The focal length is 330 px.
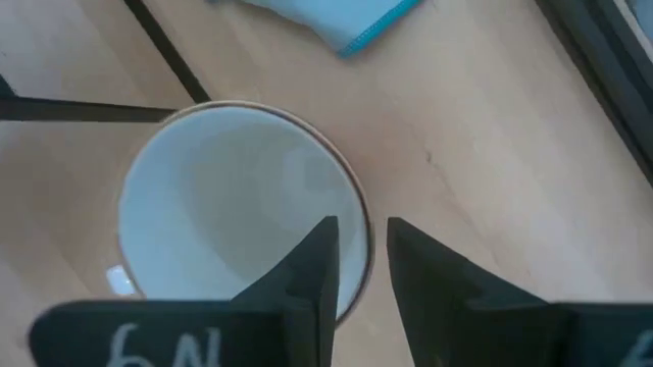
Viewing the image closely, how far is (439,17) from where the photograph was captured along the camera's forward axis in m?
0.203

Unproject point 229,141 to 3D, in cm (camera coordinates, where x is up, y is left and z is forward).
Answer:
(1.7, 3.9, 13.4)

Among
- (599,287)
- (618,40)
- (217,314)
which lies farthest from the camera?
(599,287)

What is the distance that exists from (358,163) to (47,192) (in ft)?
0.794

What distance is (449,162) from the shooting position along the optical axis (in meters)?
0.214

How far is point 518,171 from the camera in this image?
21.0cm

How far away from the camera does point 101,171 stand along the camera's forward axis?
247 millimetres

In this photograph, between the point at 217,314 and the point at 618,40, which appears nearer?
the point at 217,314

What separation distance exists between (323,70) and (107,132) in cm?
16.5

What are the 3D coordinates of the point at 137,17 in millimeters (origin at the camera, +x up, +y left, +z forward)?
(115, 130, 227)

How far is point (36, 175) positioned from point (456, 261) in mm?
312

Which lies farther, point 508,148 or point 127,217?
point 508,148

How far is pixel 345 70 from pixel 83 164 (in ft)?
0.680

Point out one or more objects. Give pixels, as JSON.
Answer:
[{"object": "red mug", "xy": [240, 213]}]

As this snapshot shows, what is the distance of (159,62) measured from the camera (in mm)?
229

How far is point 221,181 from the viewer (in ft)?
0.469

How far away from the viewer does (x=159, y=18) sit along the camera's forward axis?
22.5 cm

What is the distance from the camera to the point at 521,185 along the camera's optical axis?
0.211 meters
